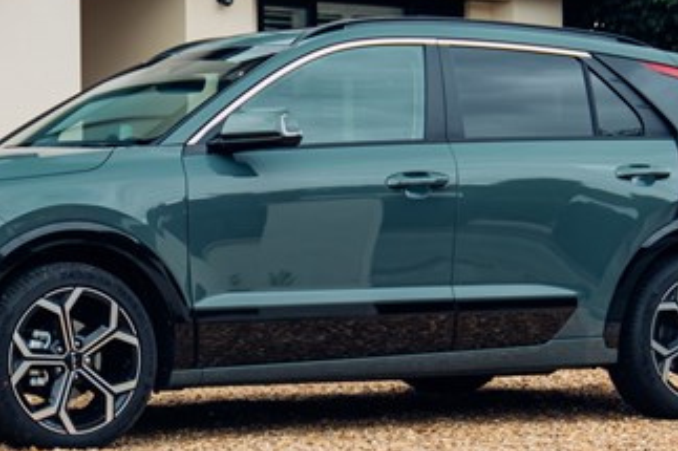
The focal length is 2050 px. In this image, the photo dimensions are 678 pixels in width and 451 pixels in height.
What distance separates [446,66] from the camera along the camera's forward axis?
8.92 meters

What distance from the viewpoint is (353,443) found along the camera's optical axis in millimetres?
7899

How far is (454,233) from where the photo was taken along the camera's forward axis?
8637 mm

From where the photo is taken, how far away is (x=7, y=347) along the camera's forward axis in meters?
7.58

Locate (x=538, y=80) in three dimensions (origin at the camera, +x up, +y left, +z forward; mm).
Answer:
(641, -881, 9144)

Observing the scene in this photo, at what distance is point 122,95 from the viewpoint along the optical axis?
8.90m

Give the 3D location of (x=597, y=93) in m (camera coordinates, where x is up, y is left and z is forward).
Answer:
(0.59, -1.15, 9.24)

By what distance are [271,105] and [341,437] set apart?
140 centimetres

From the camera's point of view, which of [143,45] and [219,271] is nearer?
[219,271]

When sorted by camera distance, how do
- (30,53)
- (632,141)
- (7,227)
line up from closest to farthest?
(7,227) < (632,141) < (30,53)

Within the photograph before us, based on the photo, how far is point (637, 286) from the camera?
898 centimetres

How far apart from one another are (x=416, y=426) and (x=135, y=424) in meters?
1.20

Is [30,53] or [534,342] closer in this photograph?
[534,342]

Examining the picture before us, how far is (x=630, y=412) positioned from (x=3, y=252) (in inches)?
126

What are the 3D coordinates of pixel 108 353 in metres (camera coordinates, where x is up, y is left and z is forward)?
(-0.49, 0.89, 7.85)

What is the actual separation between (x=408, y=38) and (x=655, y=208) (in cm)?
131

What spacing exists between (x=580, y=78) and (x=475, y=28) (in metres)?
0.53

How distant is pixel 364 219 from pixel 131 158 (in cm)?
103

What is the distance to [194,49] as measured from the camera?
926cm

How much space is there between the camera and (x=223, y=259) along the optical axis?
8.15 meters

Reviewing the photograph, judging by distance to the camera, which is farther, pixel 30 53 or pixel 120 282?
pixel 30 53

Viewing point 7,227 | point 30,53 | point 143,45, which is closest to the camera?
point 7,227

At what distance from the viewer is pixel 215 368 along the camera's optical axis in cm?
812
